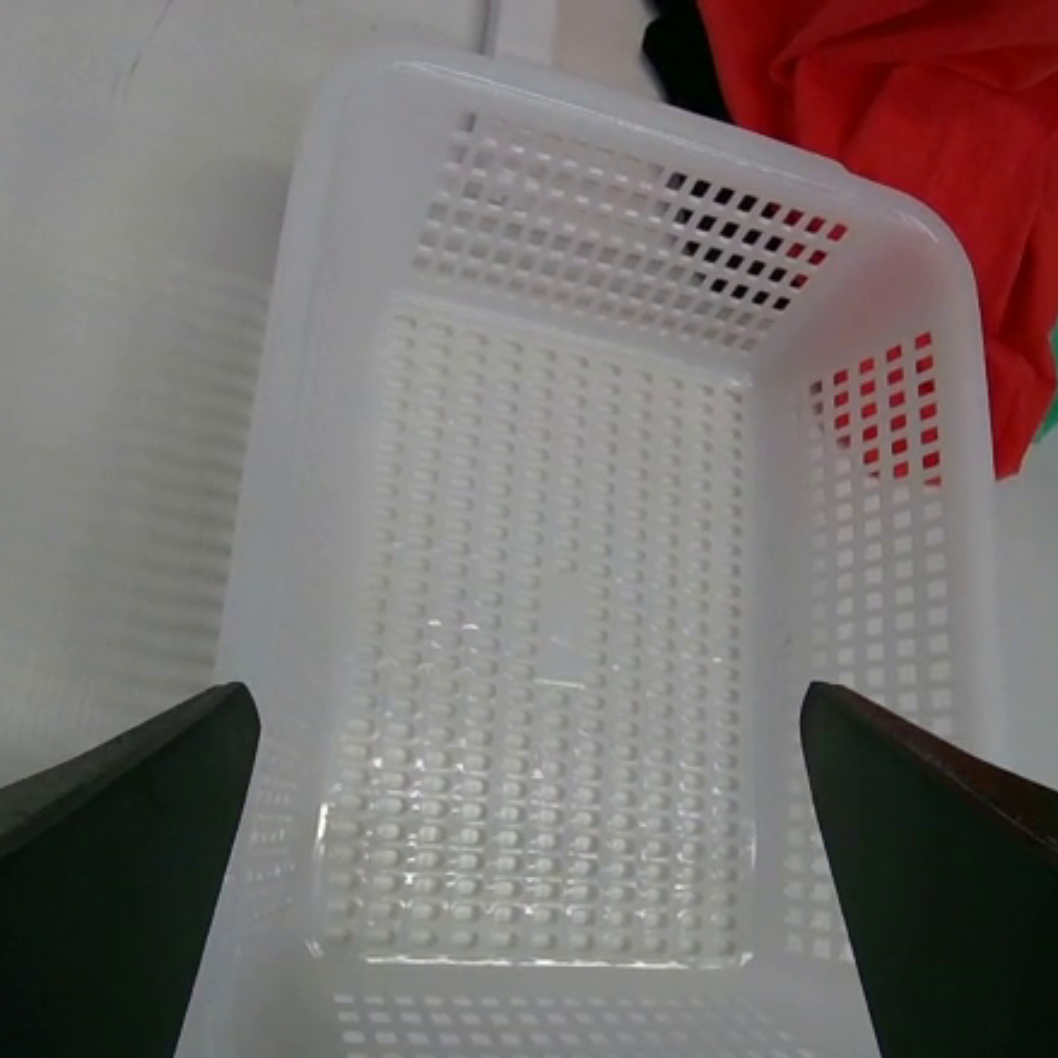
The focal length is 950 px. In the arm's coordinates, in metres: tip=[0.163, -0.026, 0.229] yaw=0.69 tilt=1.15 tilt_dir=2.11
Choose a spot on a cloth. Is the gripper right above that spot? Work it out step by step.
Cloth: pixel (941, 97)
Where the gripper would land: (356, 772)
Gap right in the picture ≈ 0.225 m
Gap up in the picture ≈ 0.282 m
Picture right, in the arm's axes = (cos(yaw), sin(yaw)) = (cos(0.69), sin(0.69)) = (0.771, 0.637)
Picture up, in the arm's axes = (-sin(yaw), cos(yaw)) = (-0.637, 0.771)
Move = gap right × picture right + gap up × picture up = 0.225 × (0.771, 0.637) + 0.282 × (-0.637, 0.771) = (-0.006, 0.361) m
Target = tip + move = (0.163, -0.026) + (-0.006, 0.361) = (0.157, 0.335) m
Distance to move = √((-0.006)² + 0.361²) = 0.361 m
Lined up (within 0.02 m)? 0.361 ≥ 0.02, so no
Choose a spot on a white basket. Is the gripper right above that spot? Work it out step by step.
White basket: pixel (618, 459)
Where the gripper would land: (356, 772)
Gap right in the picture ≈ 0.110 m
Gap up in the picture ≈ 0.138 m
Picture right, in the arm's axes = (cos(yaw), sin(yaw)) = (cos(0.69), sin(0.69)) = (0.771, 0.637)
Picture up, in the arm's axes = (-sin(yaw), cos(yaw)) = (-0.637, 0.771)
Move = gap right × picture right + gap up × picture up = 0.110 × (0.771, 0.637) + 0.138 × (-0.637, 0.771) = (-0.003, 0.176) m
Target = tip + move = (0.163, -0.026) + (-0.003, 0.176) = (0.160, 0.150) m
Distance to move = √((-0.003)² + 0.176²) = 0.176 m
Lined up (within 0.02 m)? 0.176 ≥ 0.02, so no
